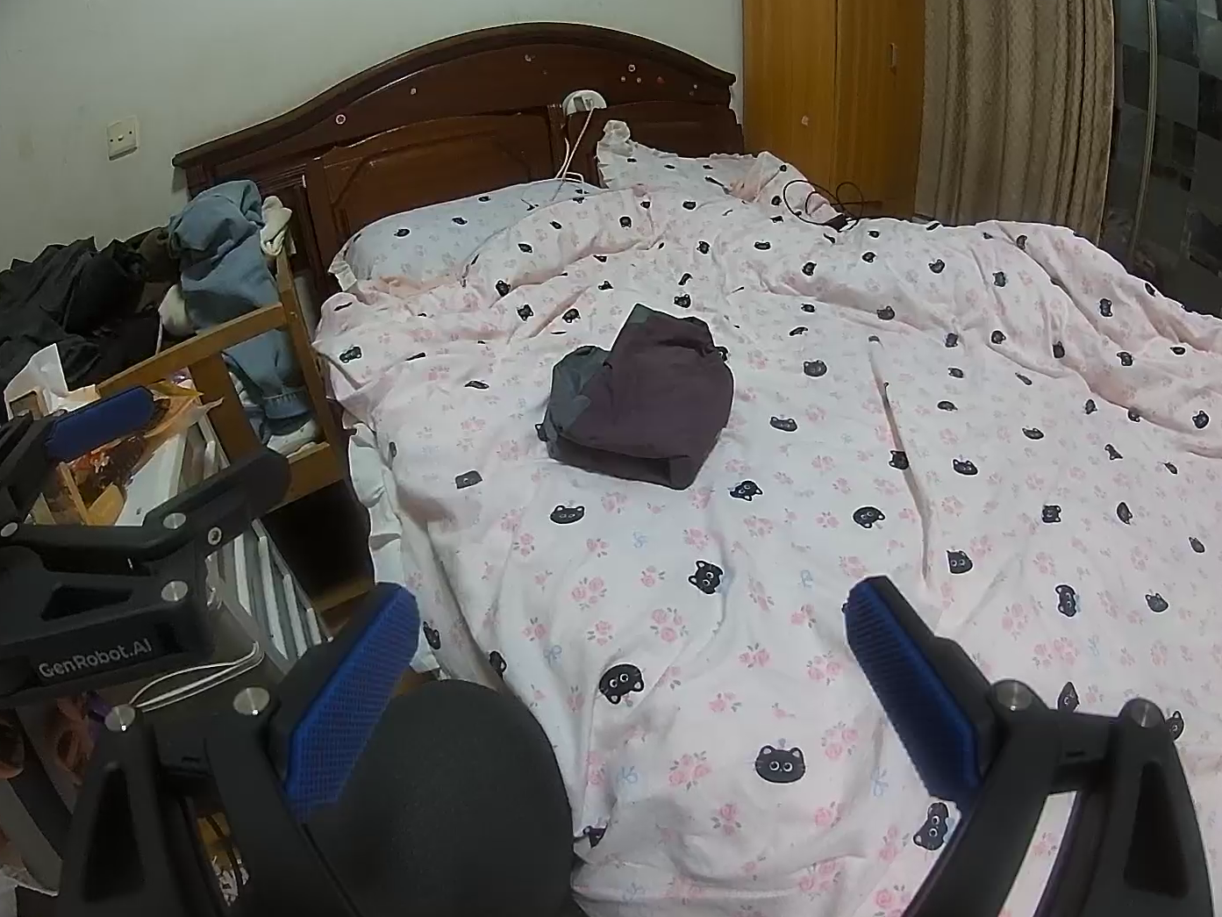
- the garment at (644, 407) span across: 202 mm
- closer to camera (the blue cloth vs the wooden headboard): The blue cloth
- range the blue cloth at (215, 237) to the bedspread at (1092, 478): 1419 mm
